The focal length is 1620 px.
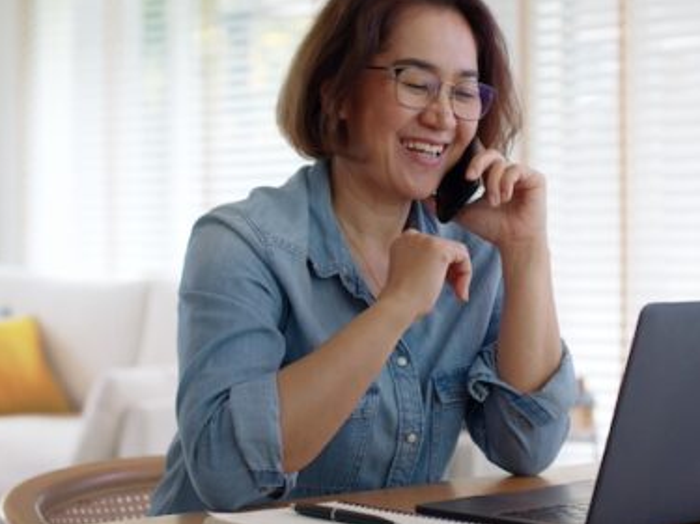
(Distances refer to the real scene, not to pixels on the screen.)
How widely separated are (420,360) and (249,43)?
3.71m

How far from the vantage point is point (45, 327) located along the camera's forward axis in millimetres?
5068

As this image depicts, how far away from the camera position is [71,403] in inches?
196

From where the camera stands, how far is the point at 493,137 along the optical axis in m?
2.05

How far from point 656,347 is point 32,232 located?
5.13 metres

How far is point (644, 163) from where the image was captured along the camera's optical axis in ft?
14.0

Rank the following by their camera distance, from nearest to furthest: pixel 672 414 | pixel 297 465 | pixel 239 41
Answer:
pixel 672 414
pixel 297 465
pixel 239 41

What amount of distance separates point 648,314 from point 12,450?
320 centimetres

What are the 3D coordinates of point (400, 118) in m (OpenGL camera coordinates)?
(0.06, 0.17, -1.89)

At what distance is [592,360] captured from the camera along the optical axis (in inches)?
176

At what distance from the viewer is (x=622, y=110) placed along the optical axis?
169 inches

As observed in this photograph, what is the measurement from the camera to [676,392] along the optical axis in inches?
51.4

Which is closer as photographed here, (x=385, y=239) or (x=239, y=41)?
(x=385, y=239)

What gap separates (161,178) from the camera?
18.7 feet

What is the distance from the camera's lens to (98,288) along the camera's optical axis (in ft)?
16.6

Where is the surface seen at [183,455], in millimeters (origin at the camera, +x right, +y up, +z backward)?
(-168, -197, -1661)

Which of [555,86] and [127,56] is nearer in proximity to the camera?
[555,86]

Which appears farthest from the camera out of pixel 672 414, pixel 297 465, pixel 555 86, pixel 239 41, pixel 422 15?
pixel 239 41

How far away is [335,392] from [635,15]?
9.54ft

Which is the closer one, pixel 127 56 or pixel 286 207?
pixel 286 207

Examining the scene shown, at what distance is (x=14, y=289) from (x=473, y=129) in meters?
3.52

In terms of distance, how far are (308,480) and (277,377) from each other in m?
0.23

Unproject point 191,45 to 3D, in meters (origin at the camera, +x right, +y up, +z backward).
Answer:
(-0.54, 0.74, -5.60)
